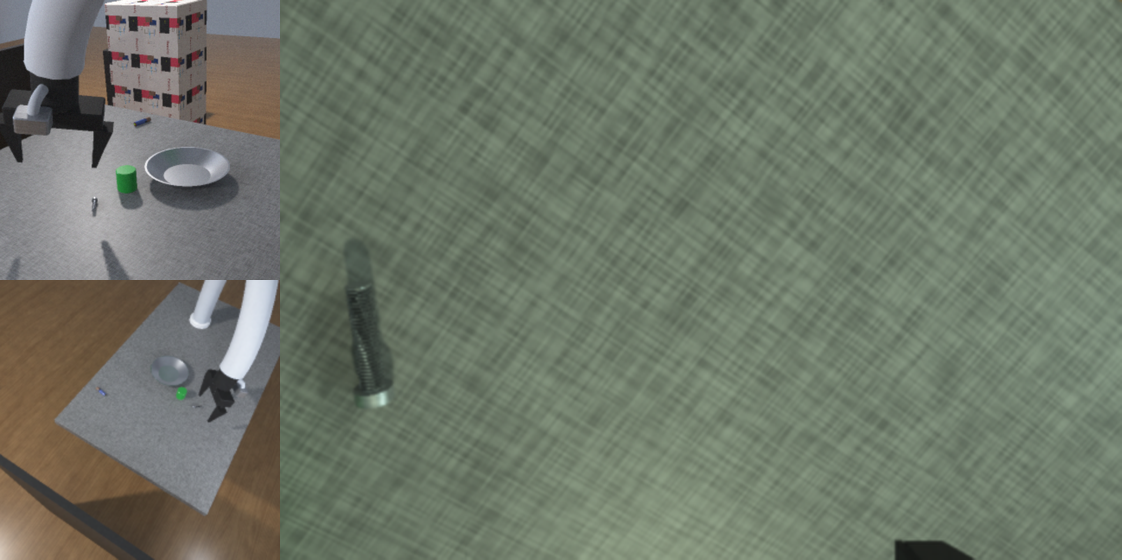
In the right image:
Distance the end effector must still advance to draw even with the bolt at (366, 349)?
55 millimetres.

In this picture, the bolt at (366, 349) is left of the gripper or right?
Left.

